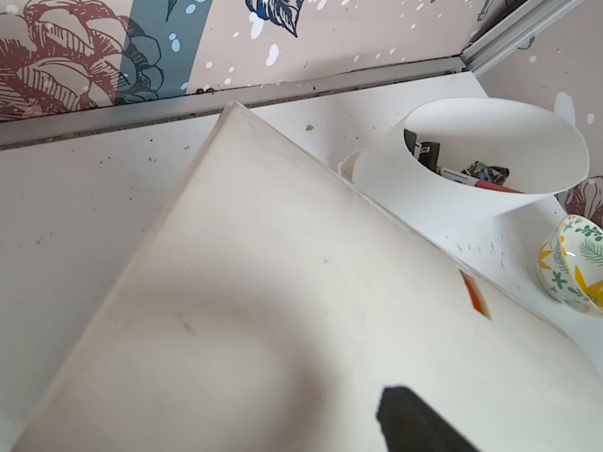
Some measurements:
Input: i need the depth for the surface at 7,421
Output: 26.1 cm
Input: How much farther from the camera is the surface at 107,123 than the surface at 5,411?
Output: 12.3 cm
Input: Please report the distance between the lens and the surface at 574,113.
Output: 77.2 cm
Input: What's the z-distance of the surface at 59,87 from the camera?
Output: 34.1 cm
